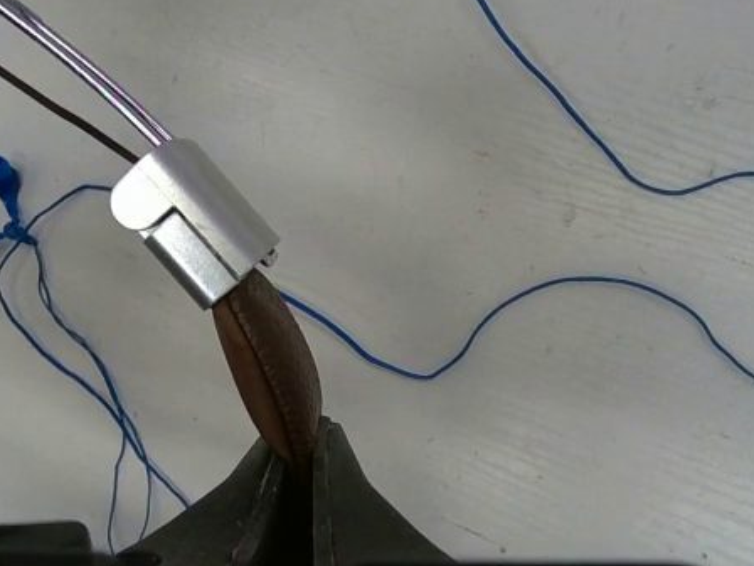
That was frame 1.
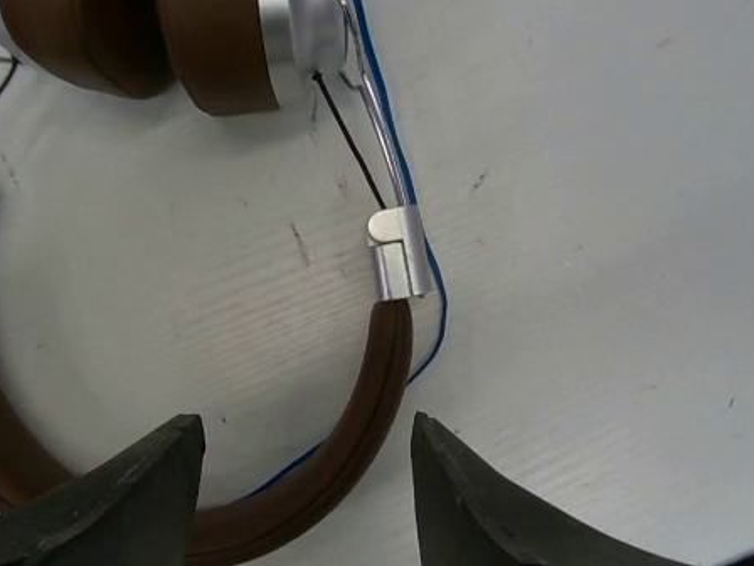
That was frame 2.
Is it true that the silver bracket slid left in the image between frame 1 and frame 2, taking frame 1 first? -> no
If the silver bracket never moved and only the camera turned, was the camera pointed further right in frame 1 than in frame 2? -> yes
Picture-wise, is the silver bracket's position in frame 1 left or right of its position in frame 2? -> left
